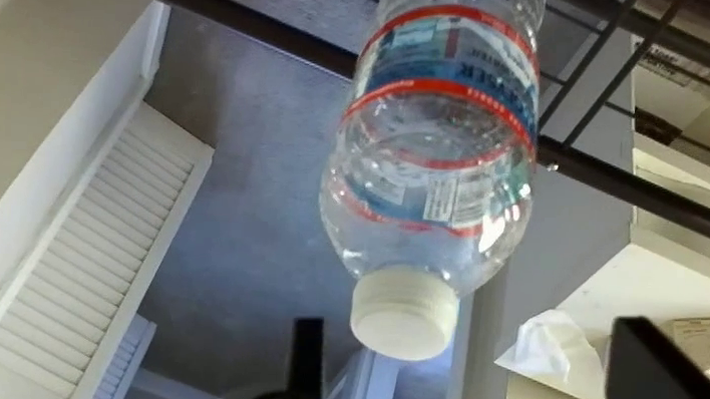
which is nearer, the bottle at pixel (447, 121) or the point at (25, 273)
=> The bottle at pixel (447, 121).
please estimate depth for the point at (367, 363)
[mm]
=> 2634 millimetres.
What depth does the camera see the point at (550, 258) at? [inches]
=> 49.7 inches.
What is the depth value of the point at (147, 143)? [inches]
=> 74.2 inches.
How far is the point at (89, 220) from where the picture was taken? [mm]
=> 1652 millimetres.
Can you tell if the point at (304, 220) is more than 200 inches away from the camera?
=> Nope.
